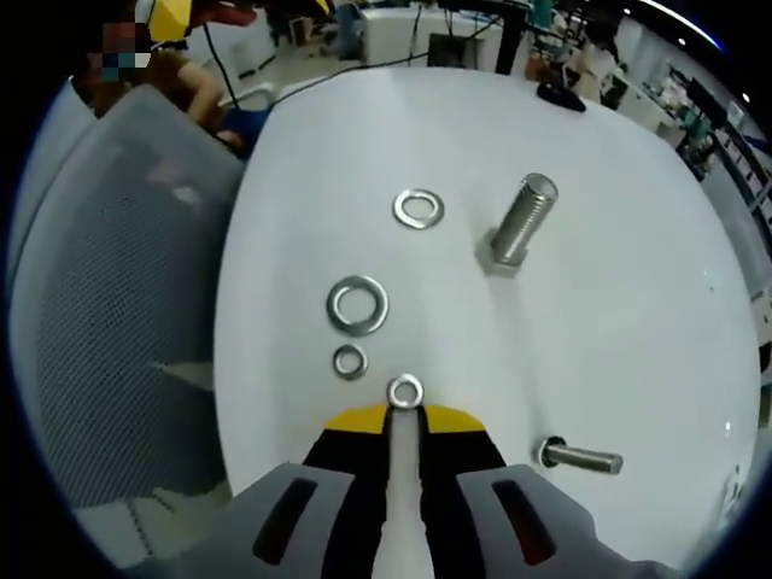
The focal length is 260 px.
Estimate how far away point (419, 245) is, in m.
0.161
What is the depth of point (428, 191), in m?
0.179
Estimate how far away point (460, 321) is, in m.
0.141
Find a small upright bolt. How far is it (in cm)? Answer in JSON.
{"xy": [579, 457], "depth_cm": 7.8}
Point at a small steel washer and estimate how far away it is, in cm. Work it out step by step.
Pixel: (405, 391)
Endpoints: (387, 392), (422, 392)
Span in the image = 422 − 387 = 35 px
Physical span ≈ 1.8 cm
Depth = focal length × physical span / span in the image = 260 × 1.8 / 35 = 13.4 cm
